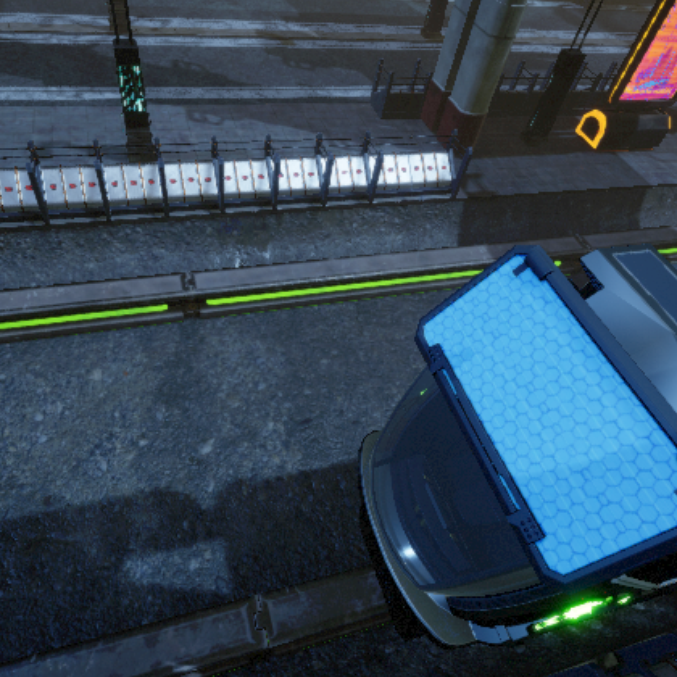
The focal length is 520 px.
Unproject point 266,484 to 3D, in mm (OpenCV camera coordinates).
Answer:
(-1253, 2551, 8717)

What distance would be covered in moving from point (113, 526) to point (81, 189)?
22.9 feet

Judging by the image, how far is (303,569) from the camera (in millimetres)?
7870

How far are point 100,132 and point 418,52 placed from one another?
12185 millimetres

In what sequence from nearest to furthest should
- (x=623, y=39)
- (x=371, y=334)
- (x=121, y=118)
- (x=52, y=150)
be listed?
(x=371, y=334)
(x=52, y=150)
(x=121, y=118)
(x=623, y=39)

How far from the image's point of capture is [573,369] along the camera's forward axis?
4011mm

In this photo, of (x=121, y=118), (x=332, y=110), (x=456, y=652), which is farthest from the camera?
(x=332, y=110)

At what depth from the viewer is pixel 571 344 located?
13.4 ft

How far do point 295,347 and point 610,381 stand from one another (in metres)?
7.63

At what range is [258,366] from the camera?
34.1 feet

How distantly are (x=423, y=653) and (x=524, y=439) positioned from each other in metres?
4.83

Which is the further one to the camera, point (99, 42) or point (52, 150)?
point (99, 42)

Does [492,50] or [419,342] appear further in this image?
[492,50]

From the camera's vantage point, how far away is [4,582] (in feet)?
23.0

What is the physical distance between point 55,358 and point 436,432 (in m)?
7.55

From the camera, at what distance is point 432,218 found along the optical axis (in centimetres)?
1360

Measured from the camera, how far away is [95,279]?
10.9m

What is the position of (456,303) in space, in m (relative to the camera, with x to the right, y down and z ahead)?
(1.08, -0.30, 4.86)

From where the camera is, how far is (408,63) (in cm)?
1888

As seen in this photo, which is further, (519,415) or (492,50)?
(492,50)

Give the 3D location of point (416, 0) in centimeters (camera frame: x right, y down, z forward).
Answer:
(329, -1442, 2351)

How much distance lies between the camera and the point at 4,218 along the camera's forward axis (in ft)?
33.7

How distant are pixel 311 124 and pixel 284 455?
9.98m
